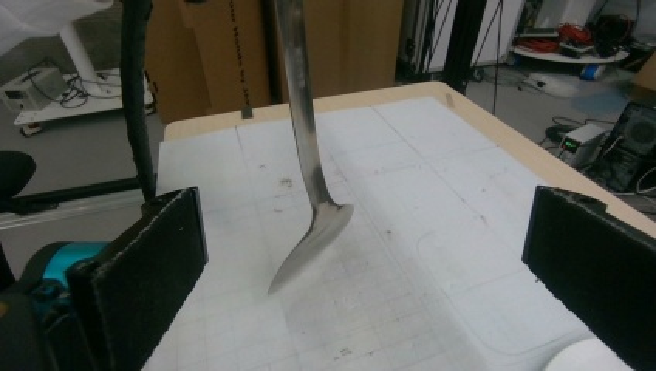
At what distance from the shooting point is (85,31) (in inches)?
86.69

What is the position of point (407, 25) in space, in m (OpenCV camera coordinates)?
(0.522, -1.044, 2.193)

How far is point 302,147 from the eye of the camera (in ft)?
0.646

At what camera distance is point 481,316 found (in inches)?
11.93

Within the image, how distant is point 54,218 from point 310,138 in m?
1.500

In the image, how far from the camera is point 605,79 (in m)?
2.388

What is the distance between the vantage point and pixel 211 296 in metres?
0.323

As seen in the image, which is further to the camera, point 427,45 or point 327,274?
point 427,45

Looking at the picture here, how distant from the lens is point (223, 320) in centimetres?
30.2

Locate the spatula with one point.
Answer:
(313,184)

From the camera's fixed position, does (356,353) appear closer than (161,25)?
Yes

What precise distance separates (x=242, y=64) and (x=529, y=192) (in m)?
1.425

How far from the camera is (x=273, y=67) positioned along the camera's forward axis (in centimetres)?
187.9

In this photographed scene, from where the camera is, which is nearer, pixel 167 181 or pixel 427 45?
pixel 167 181

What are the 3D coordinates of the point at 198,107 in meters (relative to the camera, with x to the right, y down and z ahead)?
(-0.677, -0.406, 1.760)

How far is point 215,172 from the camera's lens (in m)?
0.480

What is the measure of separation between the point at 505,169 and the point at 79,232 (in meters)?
1.404

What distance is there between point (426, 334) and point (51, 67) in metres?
2.463
